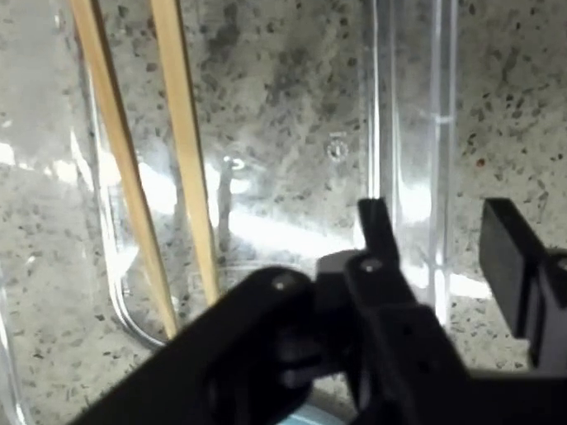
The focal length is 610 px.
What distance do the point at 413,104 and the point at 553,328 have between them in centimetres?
11.2

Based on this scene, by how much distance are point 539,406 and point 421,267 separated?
139 millimetres

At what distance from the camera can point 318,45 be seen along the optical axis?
204mm

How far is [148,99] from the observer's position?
211 mm

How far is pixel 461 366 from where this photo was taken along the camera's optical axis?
0.299ft

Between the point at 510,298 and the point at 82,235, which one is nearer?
the point at 510,298

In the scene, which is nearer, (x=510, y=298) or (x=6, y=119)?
(x=510, y=298)

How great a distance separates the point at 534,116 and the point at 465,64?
3.2 cm

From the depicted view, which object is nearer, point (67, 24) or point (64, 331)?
point (67, 24)

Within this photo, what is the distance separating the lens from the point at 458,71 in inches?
8.04

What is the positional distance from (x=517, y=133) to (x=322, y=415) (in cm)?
13.2

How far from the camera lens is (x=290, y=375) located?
123 millimetres

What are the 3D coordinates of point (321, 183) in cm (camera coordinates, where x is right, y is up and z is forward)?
(1.4, 1.1, 21.9)

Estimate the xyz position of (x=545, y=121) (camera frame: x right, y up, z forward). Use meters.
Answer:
(0.093, 0.032, 0.208)

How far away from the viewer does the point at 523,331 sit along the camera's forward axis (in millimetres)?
138

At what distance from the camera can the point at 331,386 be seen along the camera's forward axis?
245 millimetres

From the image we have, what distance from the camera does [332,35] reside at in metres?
0.20

